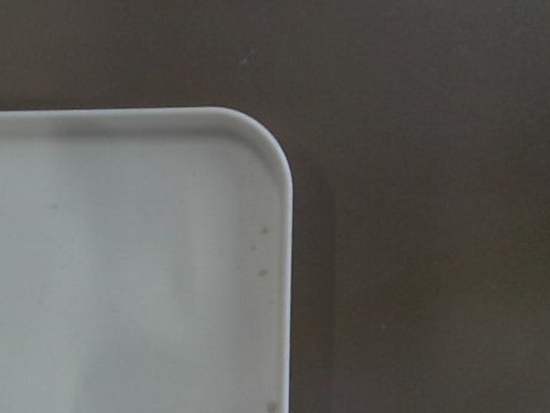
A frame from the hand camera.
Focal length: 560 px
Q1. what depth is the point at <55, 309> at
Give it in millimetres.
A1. 260 millimetres, roughly.

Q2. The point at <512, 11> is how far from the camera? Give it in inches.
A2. About 8.8 inches.

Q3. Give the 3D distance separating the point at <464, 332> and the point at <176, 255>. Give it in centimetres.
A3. 12.6 centimetres or so.

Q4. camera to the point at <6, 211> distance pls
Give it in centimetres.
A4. It's about 26.2 centimetres away.

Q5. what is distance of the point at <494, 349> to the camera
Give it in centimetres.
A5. 23.0 centimetres or so.

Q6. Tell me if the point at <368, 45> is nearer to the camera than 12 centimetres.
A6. no

